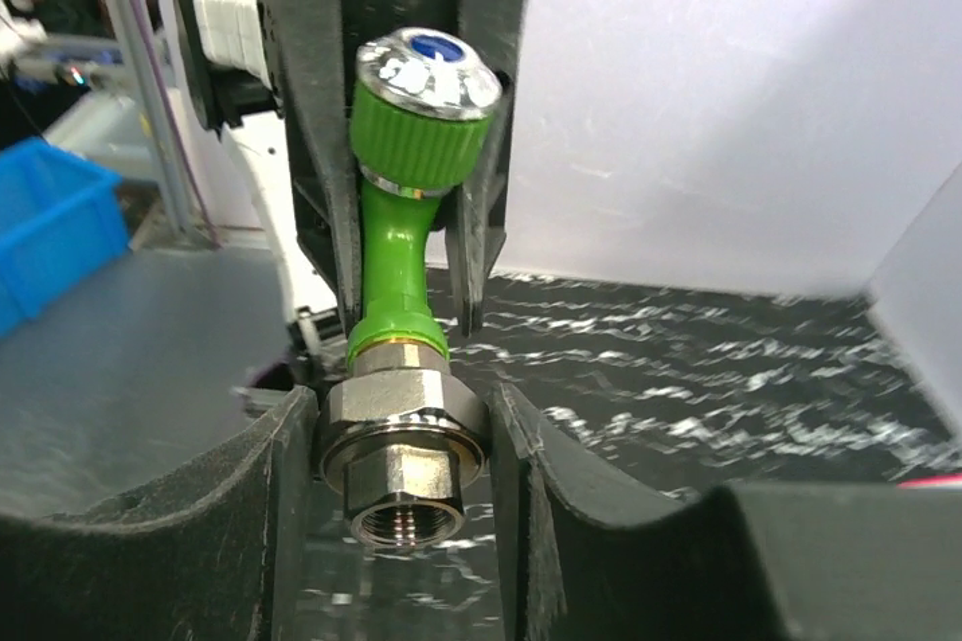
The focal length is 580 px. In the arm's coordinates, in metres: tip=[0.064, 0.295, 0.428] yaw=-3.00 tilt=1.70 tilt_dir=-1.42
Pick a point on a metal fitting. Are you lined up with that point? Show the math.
Metal fitting: pixel (403, 419)
Where the gripper would land if lowered straight down: (404, 397)
Gap right in the image ≈ 0.000 m
Gap up in the image ≈ -0.022 m
Image right, in the arm's axes = (cos(yaw), sin(yaw)) = (cos(-3.00), sin(-3.00)) = (-0.990, -0.141)
Image up, in the arm's axes = (-sin(yaw), cos(yaw)) = (0.141, -0.990)
Move = gap right × image right + gap up × image up = 0.000 × (-0.990, -0.141) + (-0.022) × (0.141, -0.990) = (-0.003, 0.022) m
New position = tip + move = (0.064, 0.295) + (-0.003, 0.022) = (0.061, 0.317) m
Length of the move = √((-0.003)² + 0.022²) = 0.022 m
Lined up (within 0.02 m)? 0.022 ≥ 0.02, so no
